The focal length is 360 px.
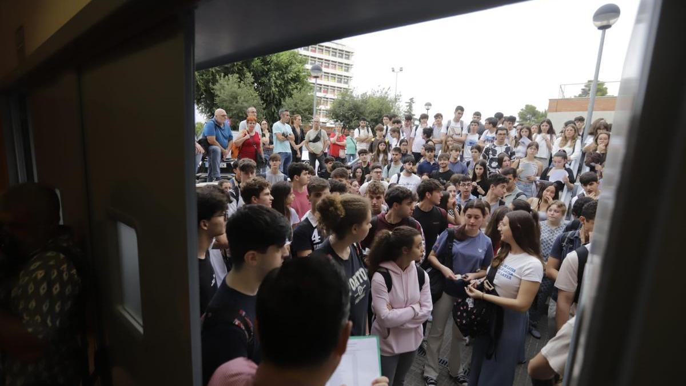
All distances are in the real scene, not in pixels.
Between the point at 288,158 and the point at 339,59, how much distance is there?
6885 cm

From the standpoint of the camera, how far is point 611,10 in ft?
17.7

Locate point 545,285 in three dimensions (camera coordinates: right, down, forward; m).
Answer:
(2.19, 0.99, 3.85)

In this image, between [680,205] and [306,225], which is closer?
[680,205]

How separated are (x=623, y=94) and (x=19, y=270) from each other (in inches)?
90.7

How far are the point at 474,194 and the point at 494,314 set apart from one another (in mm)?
4038

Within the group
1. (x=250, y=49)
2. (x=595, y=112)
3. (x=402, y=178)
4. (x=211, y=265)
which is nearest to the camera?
(x=250, y=49)

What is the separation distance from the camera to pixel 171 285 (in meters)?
1.07

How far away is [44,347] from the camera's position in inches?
57.6

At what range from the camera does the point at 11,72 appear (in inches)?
85.5

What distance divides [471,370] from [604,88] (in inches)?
944

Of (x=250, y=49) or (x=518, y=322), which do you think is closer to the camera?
(x=250, y=49)

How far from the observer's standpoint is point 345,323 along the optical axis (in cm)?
105

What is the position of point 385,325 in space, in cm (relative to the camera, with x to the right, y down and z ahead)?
(29, 92, 248)

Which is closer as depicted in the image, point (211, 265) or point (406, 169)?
point (211, 265)

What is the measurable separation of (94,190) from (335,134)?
10.1 meters

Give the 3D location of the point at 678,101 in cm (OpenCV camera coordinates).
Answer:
(39, -11, 42)

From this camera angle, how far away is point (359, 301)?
2.26 metres

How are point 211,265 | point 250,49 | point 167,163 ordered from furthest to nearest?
point 211,265 > point 250,49 > point 167,163

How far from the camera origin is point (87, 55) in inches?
57.3

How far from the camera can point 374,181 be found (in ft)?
15.2

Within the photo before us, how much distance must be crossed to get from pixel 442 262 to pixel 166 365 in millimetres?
2853

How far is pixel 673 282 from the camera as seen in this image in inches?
16.5
